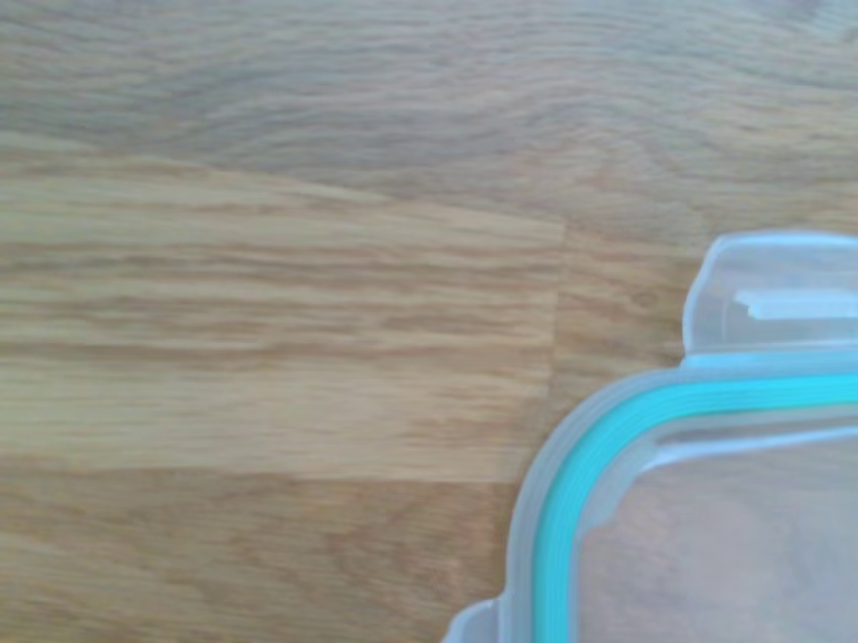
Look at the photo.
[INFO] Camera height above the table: 134 millimeters
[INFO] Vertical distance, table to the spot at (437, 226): 0 millimeters
